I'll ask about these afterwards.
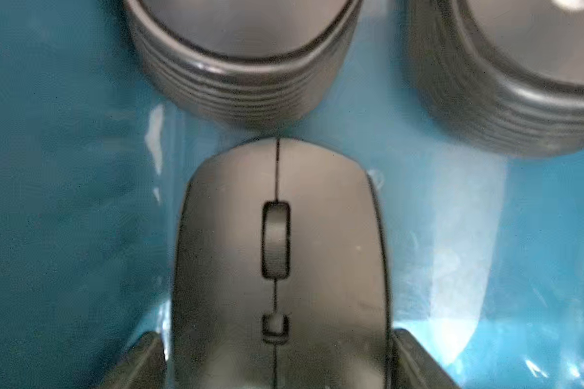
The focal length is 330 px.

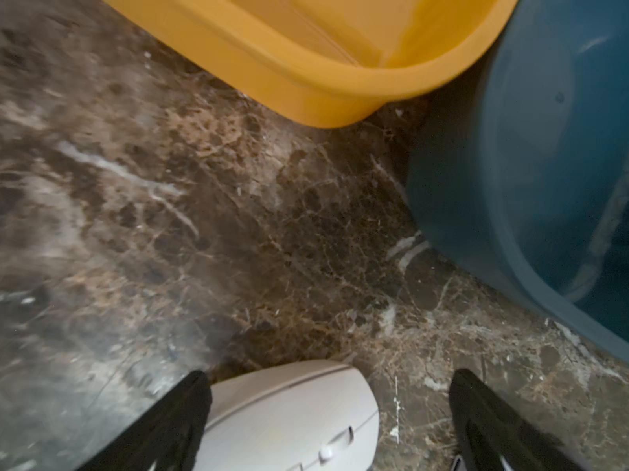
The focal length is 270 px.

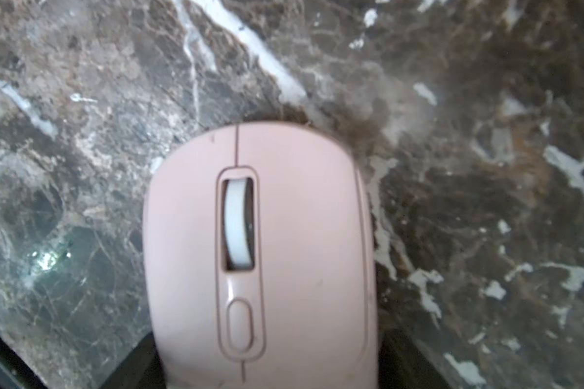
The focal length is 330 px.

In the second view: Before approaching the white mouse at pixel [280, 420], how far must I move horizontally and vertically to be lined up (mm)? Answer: In the plane at right angles to the fingers, the tool must move to align with the white mouse at pixel [280, 420] by 19 mm left and 17 mm down.
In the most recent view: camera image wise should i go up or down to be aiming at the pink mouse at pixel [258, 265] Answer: Going by the hand-eye camera, the hand must shift toward the pink mouse at pixel [258, 265] up.
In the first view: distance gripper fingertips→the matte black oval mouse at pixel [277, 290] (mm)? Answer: The matte black oval mouse at pixel [277, 290] lies roughly 28 mm from the fingertips.
